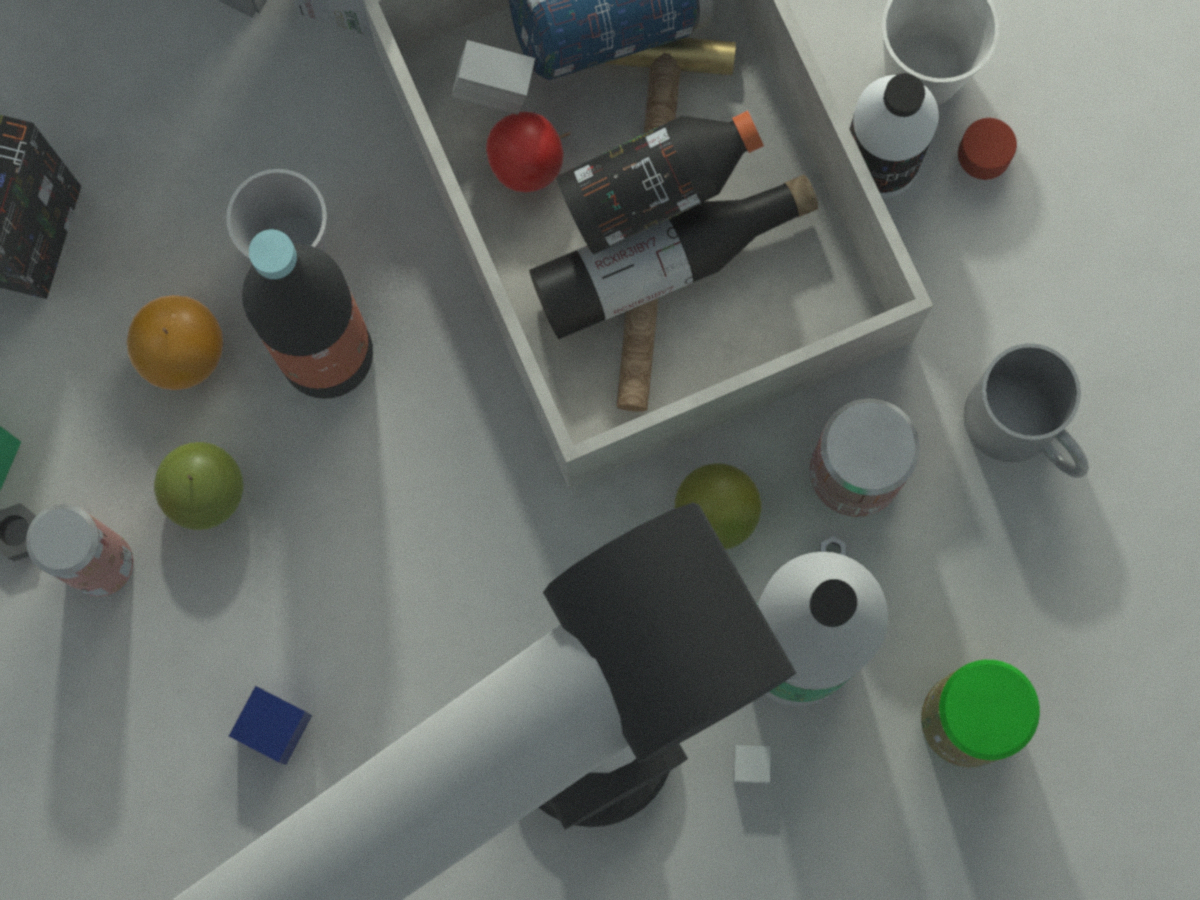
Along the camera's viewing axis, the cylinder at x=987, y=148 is 1.8 metres out.
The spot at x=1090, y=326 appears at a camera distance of 1.8 metres.
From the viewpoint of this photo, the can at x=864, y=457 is 1.7 metres away.
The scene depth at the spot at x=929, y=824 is 1.8 metres.
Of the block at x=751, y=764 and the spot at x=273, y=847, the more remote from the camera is the block at x=751, y=764.
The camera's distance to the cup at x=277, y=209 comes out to 1.8 metres.
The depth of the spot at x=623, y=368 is 1.8 metres.
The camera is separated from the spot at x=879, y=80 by 1.8 metres.
